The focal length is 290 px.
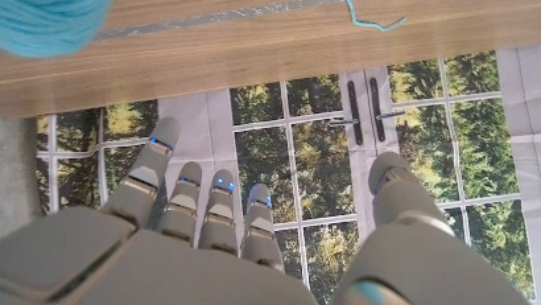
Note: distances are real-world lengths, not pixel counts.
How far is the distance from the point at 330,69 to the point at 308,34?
0.16 m

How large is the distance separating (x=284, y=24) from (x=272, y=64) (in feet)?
0.40

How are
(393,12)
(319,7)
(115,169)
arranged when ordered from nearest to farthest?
(319,7)
(393,12)
(115,169)

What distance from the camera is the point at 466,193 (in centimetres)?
60.9

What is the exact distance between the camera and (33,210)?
0.60 m

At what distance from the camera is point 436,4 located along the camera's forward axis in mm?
430

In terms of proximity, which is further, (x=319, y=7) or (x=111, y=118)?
(x=111, y=118)

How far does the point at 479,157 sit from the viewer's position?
62.0 centimetres

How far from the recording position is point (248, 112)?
62.8cm

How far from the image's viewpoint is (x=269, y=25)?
0.41 metres

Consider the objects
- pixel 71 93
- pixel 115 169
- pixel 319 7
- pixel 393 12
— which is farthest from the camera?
pixel 115 169

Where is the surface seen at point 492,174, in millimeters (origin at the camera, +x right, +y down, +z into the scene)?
(454, 45, 616)

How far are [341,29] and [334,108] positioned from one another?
19.2 cm

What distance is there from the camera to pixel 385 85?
2.084ft

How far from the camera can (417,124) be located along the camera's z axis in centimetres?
62.4

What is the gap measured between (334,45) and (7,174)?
2.237 feet

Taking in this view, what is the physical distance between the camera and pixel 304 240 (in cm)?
59.4

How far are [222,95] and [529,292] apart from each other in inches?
28.58

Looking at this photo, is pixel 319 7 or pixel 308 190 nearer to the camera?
pixel 319 7

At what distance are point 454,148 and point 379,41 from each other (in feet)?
0.90

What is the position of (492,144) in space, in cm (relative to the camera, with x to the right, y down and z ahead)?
(45.7, -1.2, 62.4)

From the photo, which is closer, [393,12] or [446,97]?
[393,12]

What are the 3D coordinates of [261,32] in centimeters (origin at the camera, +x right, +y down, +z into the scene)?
(-1.3, -15.4, 42.8)
